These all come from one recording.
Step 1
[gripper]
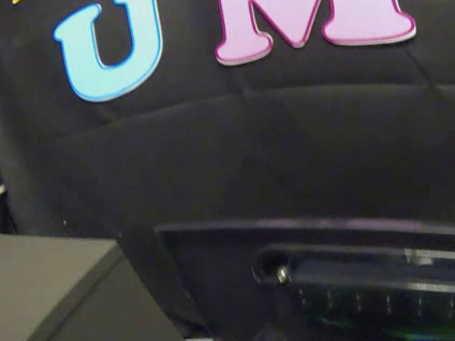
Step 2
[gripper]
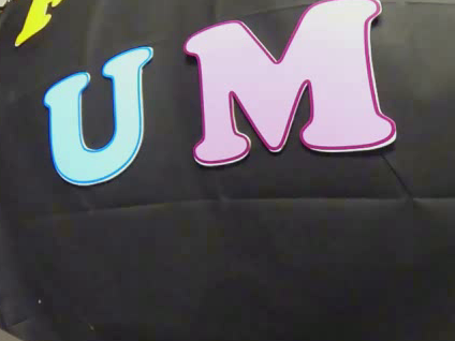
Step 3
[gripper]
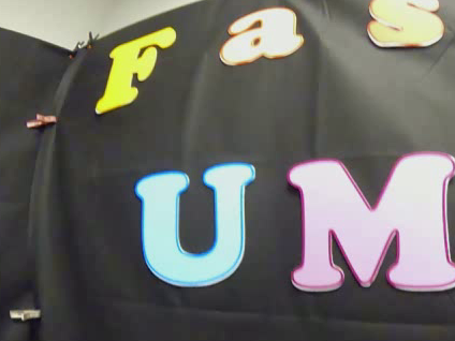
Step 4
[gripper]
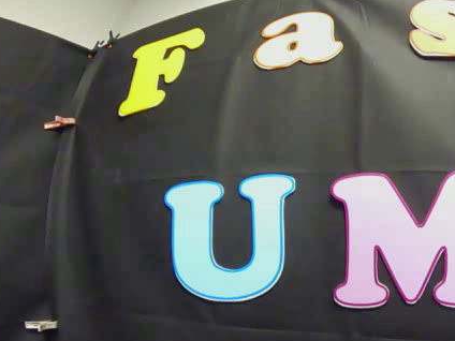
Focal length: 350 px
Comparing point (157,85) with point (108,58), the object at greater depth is point (108,58).
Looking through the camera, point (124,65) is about 1150 mm away.
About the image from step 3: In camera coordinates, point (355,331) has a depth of 618 mm.
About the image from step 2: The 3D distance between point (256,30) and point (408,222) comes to 473 mm.
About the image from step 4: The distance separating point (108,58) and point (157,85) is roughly 370 mm.
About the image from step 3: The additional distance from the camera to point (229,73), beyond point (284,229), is 173 mm.
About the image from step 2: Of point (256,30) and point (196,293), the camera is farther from point (196,293).
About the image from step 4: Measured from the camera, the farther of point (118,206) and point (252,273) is point (118,206).
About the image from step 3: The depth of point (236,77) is 908 mm.
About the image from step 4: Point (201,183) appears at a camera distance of 862 mm.
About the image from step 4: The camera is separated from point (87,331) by 945 mm.
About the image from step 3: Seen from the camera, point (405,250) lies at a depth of 611 mm.
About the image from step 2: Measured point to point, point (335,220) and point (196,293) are 348 mm apart.
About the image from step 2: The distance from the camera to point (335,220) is 563 mm.
